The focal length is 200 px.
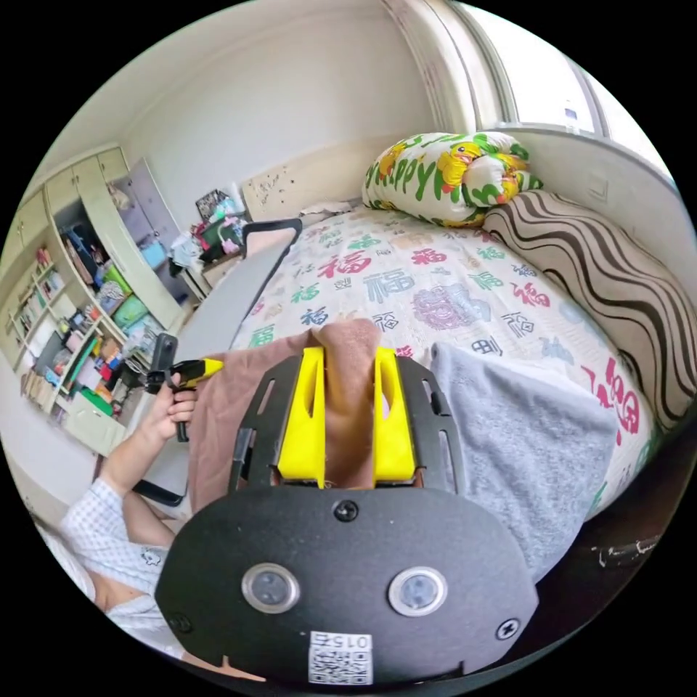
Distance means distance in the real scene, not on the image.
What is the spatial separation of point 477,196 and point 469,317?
0.595m

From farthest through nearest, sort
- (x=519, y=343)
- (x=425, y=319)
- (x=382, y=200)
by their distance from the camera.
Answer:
(x=382, y=200), (x=425, y=319), (x=519, y=343)

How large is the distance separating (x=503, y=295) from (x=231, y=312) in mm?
990

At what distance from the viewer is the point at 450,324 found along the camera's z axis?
0.424 metres

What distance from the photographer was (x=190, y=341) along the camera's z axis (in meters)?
0.743

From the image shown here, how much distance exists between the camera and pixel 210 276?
5.671ft

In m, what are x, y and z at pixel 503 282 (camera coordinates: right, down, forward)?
(0.448, -0.199, 0.470)

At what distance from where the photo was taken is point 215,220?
149.5cm

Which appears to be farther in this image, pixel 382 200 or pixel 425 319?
pixel 382 200

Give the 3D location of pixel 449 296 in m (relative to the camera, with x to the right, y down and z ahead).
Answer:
(0.265, -0.144, 0.486)

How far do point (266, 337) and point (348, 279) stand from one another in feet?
1.106

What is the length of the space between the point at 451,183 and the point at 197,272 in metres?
2.361

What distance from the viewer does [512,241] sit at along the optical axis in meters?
0.542

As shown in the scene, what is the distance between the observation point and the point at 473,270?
537 mm

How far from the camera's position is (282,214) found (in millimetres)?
1742

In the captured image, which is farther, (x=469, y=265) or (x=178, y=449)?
(x=469, y=265)

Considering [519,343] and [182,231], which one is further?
[182,231]

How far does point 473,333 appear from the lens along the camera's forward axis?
0.388m

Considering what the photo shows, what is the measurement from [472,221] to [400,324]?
0.701m

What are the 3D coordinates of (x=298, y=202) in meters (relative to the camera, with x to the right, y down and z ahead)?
(-0.495, -1.466, 1.656)

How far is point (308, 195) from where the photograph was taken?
63.37 inches

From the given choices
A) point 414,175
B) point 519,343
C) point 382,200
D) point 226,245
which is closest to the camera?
point 519,343

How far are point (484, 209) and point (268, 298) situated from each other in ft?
3.307
